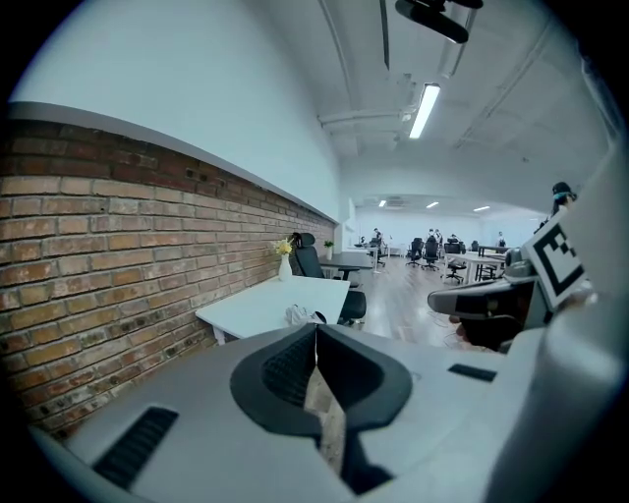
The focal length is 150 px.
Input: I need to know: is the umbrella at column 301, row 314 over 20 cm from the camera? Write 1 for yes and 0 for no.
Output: 1
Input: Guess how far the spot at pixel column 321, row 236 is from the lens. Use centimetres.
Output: 252.3 cm.
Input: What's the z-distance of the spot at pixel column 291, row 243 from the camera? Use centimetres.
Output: 147.2 cm.
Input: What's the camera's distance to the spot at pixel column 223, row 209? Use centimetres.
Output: 71.1 cm.
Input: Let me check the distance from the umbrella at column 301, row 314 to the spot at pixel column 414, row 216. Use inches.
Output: 235.8 in.
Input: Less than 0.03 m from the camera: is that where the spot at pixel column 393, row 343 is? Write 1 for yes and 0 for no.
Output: 0
